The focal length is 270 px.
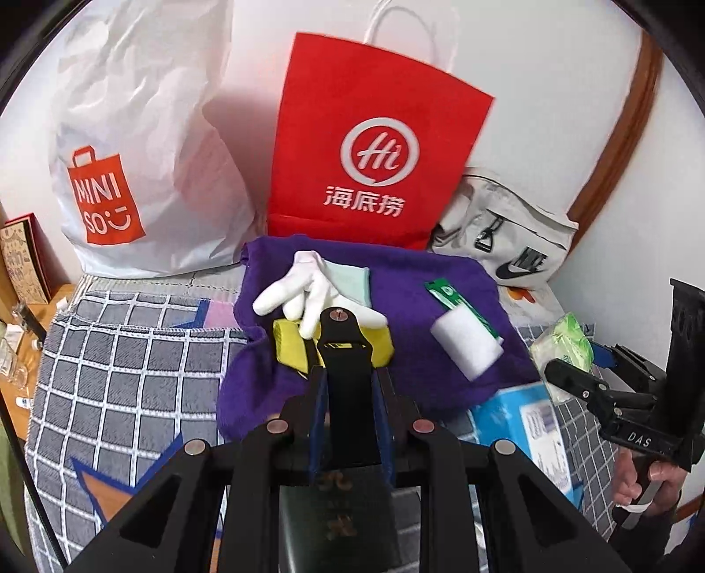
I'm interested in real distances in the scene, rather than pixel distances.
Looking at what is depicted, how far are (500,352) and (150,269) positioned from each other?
409 millimetres

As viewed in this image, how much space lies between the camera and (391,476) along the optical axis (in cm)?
6.9

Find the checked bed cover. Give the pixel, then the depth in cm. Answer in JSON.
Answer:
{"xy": [124, 362], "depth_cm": 19.5}

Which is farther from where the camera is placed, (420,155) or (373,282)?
(373,282)

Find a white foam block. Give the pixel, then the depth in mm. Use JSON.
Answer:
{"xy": [467, 348], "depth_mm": 281}

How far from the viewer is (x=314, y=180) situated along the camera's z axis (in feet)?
0.918

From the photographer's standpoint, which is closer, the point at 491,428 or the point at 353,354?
the point at 353,354

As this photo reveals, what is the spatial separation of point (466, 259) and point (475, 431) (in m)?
0.253

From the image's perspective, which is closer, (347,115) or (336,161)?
(347,115)

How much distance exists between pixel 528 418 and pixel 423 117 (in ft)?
1.072

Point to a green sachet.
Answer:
[454,304]

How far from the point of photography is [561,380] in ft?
0.470

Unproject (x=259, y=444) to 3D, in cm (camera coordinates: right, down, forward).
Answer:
(-2.6, 4.0, 6.8)

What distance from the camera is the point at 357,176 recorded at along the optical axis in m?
0.280

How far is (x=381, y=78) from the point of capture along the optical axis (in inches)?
7.57

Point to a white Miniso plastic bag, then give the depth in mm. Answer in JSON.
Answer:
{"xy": [146, 154], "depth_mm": 136}

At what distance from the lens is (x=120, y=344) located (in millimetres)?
202

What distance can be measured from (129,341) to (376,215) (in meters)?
0.322

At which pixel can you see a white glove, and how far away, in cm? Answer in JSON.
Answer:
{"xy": [304, 291], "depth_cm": 25.3}

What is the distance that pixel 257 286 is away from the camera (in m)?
0.260

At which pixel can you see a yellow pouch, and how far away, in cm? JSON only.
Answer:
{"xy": [291, 344], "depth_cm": 22.6}

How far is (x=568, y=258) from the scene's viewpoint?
1.857 ft

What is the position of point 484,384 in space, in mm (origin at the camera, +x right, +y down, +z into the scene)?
(164, 93, 288)
